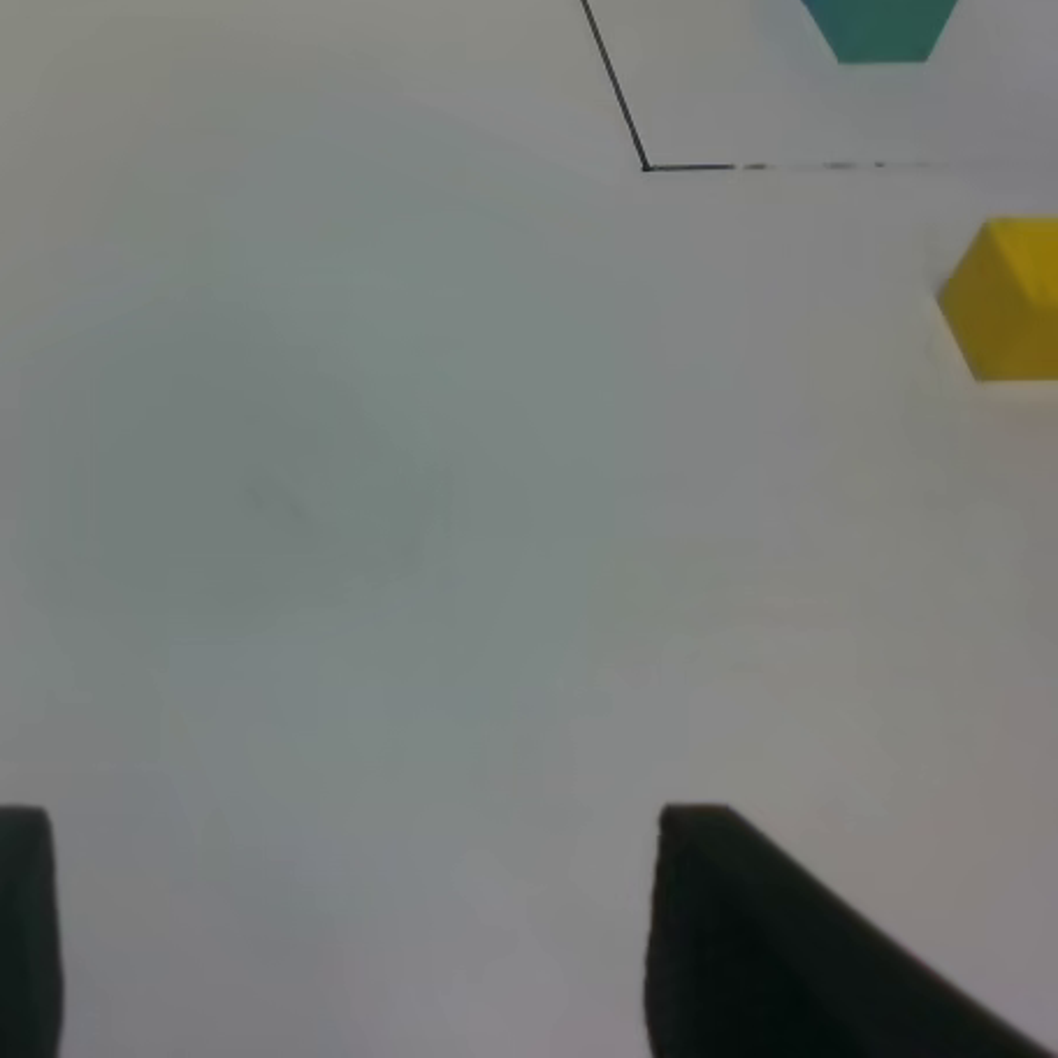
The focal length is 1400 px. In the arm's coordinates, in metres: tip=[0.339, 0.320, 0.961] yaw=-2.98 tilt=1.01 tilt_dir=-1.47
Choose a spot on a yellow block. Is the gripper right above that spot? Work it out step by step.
Yellow block: at (1001, 298)
Going straight down, the gripper lands: below the picture
Error right in the picture ≈ 0.240 m
Error up in the picture ≈ 0.278 m
Picture right, in the arm's axes = (cos(yaw), sin(yaw)) = (cos(-2.98), sin(-2.98)) = (-0.987, -0.161)
Picture up, in the arm's axes = (-sin(yaw), cos(yaw)) = (0.161, -0.987)
Move = error right * picture right + error up * picture up = 0.240 * (-0.987, -0.161) + 0.278 * (0.161, -0.987) = (-0.192, -0.313) m
New position = tip + move = (0.339, 0.320) + (-0.192, -0.313) = (0.147, 0.007) m
Length of the move = sqrt((-0.192)^2 + (-0.313)^2) = 0.367 m
Lined up (within 0.02 m)? 0.367 >= 0.02, so no
